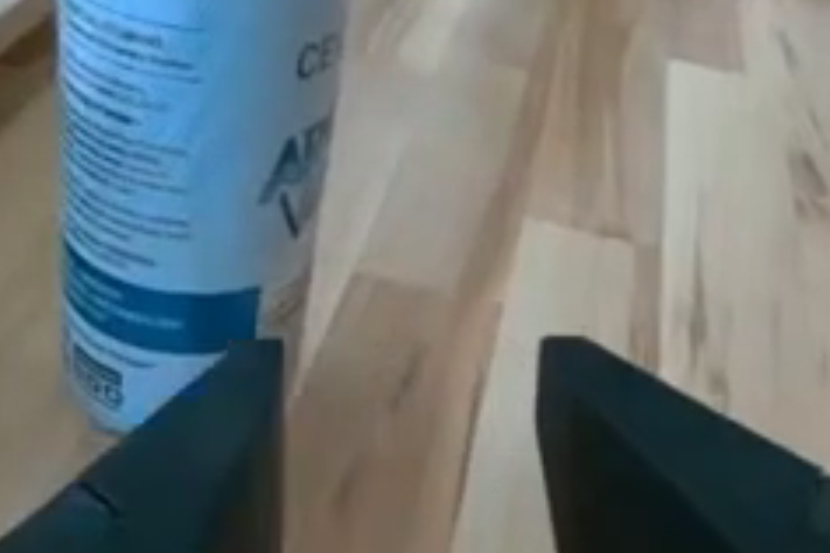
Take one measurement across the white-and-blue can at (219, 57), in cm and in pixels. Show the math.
Physical size ~ 5.3 cm
Edges: (60, 55), (340, 59)
Size in pixels = sqrt((340 - 60)**2 + (59 - 55)**2) = 280 px
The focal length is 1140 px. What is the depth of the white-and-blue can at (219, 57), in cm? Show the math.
Distance from the camera = focal length * physical size / size in pixels = 1140 * 5.3 / 280 = 21.6 cm
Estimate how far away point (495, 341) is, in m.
0.308
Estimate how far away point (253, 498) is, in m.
0.079
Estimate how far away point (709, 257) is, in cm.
35.5
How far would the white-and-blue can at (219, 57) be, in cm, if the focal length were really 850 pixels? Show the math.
Distance from the camera = focal length * physical size / size in pixels = 850 * 5.3 / 280 = 16.1 cm
